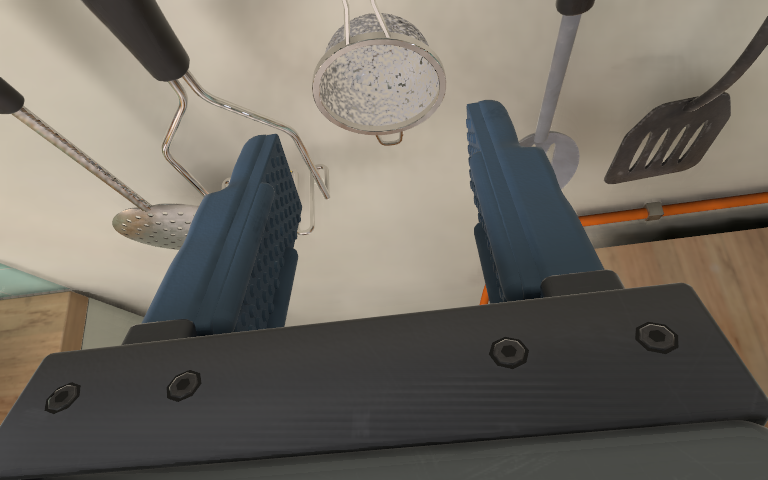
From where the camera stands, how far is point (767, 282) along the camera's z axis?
0.58m

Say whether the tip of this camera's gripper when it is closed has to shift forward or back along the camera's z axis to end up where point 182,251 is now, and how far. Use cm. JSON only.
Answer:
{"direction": "back", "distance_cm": 4.5}

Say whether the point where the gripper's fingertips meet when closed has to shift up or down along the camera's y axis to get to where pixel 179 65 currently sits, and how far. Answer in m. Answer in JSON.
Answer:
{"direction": "up", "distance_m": 0.059}

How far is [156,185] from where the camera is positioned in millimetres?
471

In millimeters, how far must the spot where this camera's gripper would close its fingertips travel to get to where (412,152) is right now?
308

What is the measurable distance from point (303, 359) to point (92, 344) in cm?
82.1

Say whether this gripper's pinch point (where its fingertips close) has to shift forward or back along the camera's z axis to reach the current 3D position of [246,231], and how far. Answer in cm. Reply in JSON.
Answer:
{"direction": "back", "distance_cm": 4.2}

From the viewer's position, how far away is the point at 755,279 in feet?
1.92

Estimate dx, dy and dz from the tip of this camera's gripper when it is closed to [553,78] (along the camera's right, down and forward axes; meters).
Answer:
(0.099, -0.067, 0.128)

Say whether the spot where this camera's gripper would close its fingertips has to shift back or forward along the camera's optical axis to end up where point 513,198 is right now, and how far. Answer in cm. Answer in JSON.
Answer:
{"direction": "back", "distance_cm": 5.0}

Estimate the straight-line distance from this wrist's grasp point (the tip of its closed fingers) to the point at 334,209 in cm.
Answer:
40.3

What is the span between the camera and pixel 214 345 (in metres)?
0.07

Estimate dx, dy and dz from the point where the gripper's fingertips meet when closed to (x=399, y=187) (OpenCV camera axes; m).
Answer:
(0.018, -0.030, 0.363)

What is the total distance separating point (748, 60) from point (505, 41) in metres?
0.14

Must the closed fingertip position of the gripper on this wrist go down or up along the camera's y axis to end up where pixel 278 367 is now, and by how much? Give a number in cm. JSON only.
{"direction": "down", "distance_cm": 4.2}

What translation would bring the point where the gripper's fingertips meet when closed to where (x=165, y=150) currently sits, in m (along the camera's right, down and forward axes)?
(-0.133, -0.030, 0.150)

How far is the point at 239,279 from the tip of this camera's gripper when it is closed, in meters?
0.07

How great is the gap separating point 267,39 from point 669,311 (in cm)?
30.9

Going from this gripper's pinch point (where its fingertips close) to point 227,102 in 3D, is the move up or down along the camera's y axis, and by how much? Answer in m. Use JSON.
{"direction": "up", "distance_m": 0.051}

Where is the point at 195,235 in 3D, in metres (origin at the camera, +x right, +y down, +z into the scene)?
(-0.043, -0.001, 0.110)
